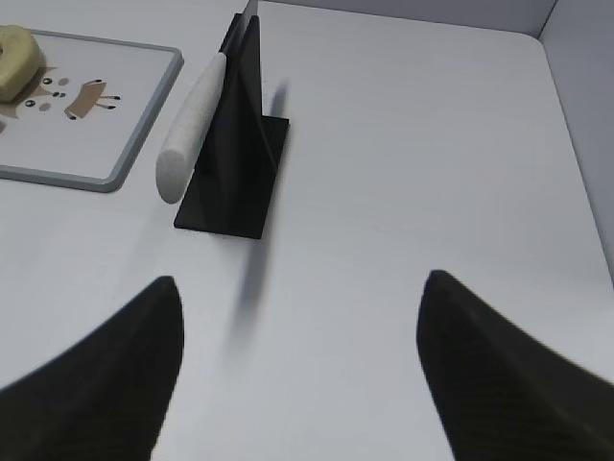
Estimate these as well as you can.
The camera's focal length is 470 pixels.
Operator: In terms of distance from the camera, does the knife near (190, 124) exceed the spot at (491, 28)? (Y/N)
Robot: N.
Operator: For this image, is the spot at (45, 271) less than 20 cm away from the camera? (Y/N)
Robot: N.
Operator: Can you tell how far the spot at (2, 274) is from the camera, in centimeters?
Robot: 38 cm.
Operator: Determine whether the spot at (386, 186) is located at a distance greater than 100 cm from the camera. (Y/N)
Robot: N.
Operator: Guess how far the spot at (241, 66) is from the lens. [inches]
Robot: 15 in.
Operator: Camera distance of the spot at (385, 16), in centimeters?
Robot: 65 cm.
